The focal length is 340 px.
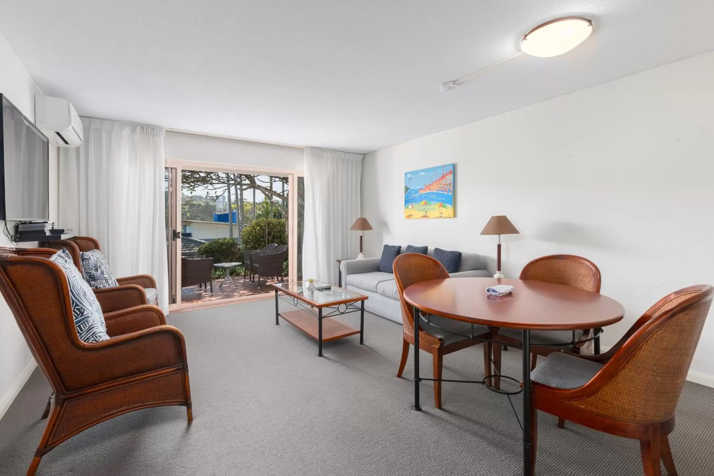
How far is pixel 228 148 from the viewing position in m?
4.90

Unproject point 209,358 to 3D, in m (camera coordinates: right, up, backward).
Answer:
(-1.29, -1.06, -2.95)

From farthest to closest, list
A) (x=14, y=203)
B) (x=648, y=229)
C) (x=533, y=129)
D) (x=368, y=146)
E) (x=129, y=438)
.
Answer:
(x=368, y=146), (x=533, y=129), (x=648, y=229), (x=14, y=203), (x=129, y=438)

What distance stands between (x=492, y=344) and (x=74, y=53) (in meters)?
3.68

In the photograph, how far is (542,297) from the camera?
6.28 feet

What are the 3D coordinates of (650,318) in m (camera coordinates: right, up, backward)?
(1.26, -0.35, -1.45)

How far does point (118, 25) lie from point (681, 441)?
403 centimetres

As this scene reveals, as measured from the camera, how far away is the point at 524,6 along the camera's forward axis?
1884mm

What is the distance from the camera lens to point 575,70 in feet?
8.88

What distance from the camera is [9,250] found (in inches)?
70.0

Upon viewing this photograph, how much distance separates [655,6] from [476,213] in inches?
96.9

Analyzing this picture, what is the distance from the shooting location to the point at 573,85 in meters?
3.02

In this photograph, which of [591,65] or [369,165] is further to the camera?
[369,165]

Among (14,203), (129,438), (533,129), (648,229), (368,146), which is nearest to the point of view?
(129,438)

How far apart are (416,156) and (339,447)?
3996 mm

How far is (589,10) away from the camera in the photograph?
1916 millimetres

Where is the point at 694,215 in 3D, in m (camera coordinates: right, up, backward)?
(2.52, 0.16, -2.51)

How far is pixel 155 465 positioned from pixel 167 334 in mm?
623

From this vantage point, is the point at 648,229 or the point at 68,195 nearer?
the point at 648,229

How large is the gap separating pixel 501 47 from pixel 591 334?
2.01 metres

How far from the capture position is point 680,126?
8.43 feet

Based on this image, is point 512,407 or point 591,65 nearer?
point 512,407

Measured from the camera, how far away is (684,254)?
256 cm
